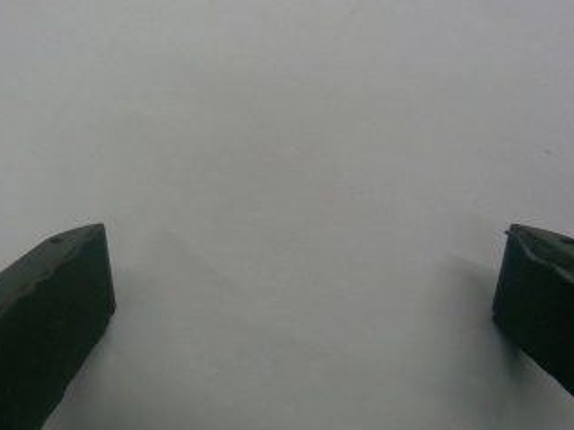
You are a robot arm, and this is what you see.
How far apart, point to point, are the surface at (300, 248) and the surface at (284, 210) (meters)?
0.012 meters
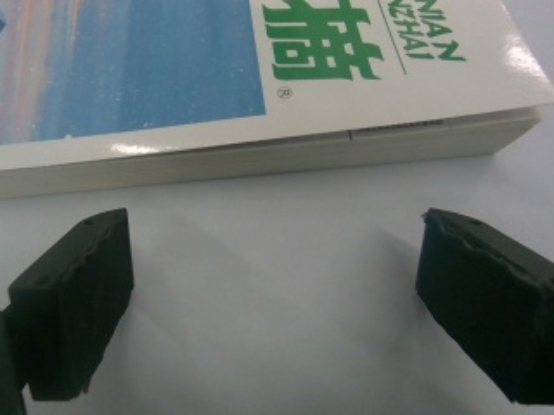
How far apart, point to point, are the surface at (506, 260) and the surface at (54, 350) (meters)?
0.078 meters
